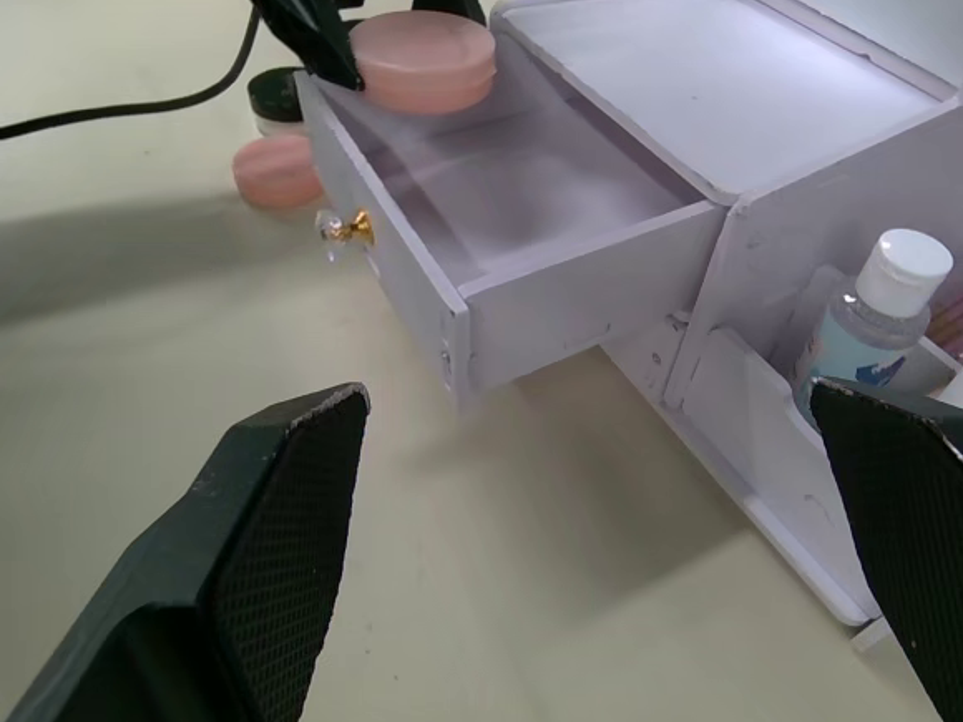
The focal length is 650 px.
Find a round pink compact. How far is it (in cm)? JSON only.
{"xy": [425, 62], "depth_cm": 22.6}
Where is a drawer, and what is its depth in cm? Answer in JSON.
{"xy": [537, 236], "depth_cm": 25.2}
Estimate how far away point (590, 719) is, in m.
0.211
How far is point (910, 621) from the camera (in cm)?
7.6
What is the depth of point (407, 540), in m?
0.248
